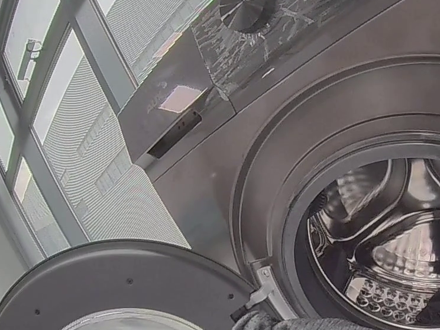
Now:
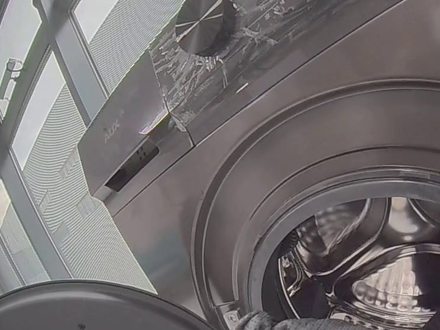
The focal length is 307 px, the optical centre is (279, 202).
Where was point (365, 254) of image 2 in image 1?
[384, 220]
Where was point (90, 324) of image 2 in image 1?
[137, 278]
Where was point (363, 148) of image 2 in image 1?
[388, 115]
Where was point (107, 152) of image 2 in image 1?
[149, 121]
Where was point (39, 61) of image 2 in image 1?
[59, 39]
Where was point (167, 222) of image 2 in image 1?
[207, 184]
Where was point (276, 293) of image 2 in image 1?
[306, 251]
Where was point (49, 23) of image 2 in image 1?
[68, 2]
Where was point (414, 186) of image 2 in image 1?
[432, 148]
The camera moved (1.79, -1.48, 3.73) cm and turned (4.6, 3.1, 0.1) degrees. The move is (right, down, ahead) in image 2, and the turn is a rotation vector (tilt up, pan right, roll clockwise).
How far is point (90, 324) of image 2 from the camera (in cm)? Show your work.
Match in image 1: (137, 278)
Lens distortion: too large to triangulate
Estimated depth ~ 29.2 cm
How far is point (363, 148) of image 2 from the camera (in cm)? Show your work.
Match in image 1: (388, 115)
Lens distortion: too large to triangulate
Estimated depth ~ 23.6 cm
